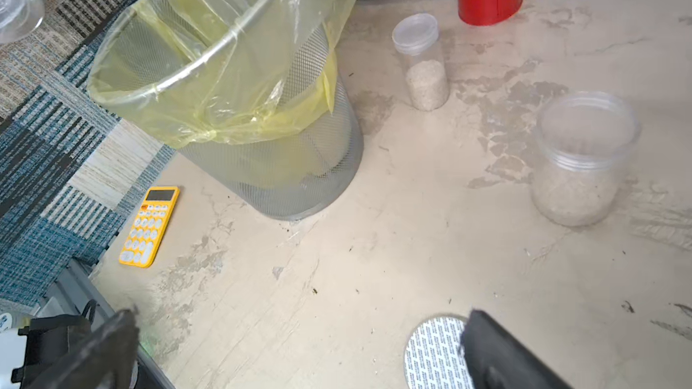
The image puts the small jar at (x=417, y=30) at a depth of 0.42 meters.
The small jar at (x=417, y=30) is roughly 0.05 meters across.
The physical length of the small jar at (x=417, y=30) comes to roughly 0.13 meters.
